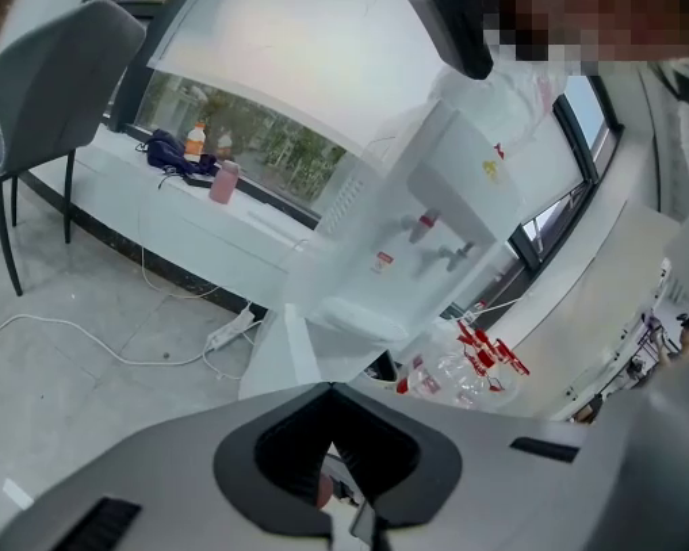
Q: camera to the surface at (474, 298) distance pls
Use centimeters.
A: 150.5 centimeters
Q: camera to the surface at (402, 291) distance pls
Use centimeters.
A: 43.2 centimeters
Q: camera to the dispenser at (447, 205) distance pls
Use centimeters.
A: 32.2 centimeters
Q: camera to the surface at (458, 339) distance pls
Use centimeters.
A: 64.1 centimeters
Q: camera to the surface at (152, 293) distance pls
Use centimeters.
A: 58.1 centimeters
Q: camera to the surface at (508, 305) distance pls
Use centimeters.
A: 125.3 centimeters
